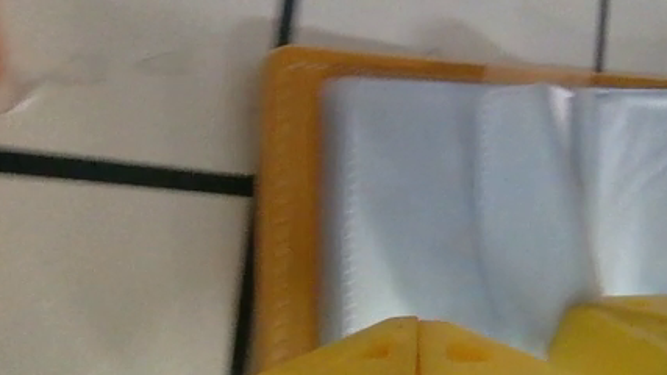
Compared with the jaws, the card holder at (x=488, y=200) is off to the right.
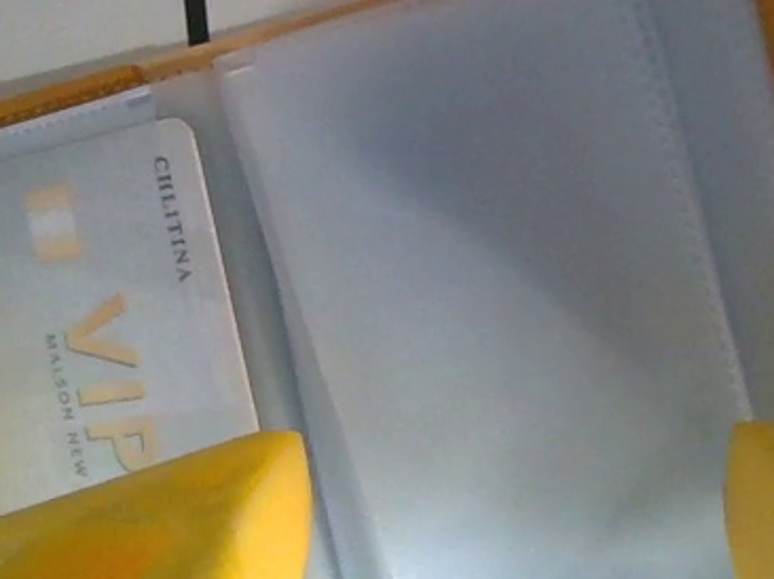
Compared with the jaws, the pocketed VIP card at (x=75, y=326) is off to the left.
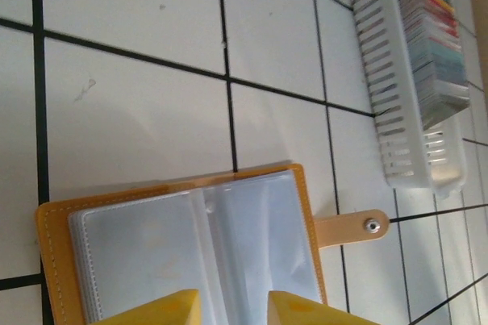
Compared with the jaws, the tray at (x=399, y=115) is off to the right.
